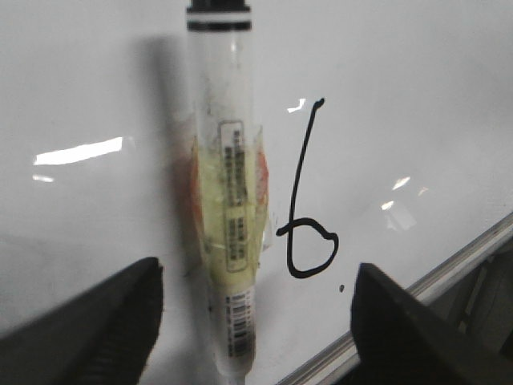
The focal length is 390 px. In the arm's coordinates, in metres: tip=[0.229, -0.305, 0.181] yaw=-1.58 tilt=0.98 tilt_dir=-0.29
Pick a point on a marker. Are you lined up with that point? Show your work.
Marker: pixel (230, 168)
Going straight down, the gripper lands at: (253, 290)
Offset right in the image ~ -0.018 m
Offset up in the image ~ 0.022 m
Image right, in the arm's axes = (cos(yaw), sin(yaw)) = (cos(-1.58), sin(-1.58)) = (-0.009, -1.000)
Image up, in the arm's axes = (-sin(yaw), cos(yaw)) = (1.000, -0.009)
Move = offset right * image right + offset up * image up = -0.018 * (-0.009, -1.000) + 0.022 * (1.000, -0.009) = (0.022, 0.018) m
New position = tip + move = (0.229, -0.305) + (0.022, 0.018) = (0.251, -0.287) m
Distance to move = sqrt(0.022**2 + 0.018**2) = 0.028 m
Lined up (within 0.02 m)? 0.028 >= 0.02, so no
